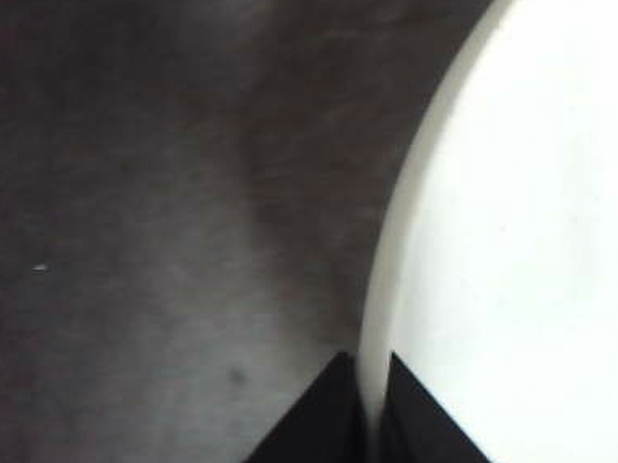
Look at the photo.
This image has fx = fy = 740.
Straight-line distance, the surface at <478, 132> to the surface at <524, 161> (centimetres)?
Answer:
Approximately 1.2 centimetres.
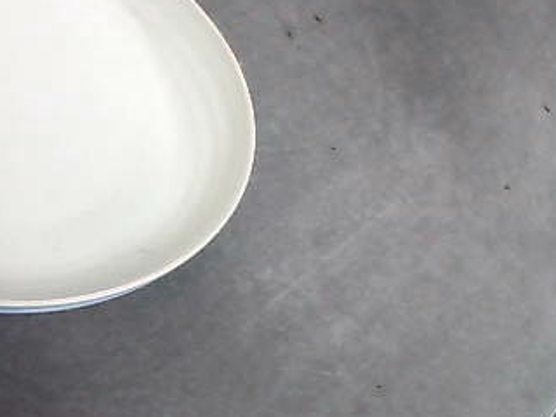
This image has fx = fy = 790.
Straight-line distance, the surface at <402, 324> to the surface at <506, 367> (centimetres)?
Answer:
Approximately 6.6 centimetres.
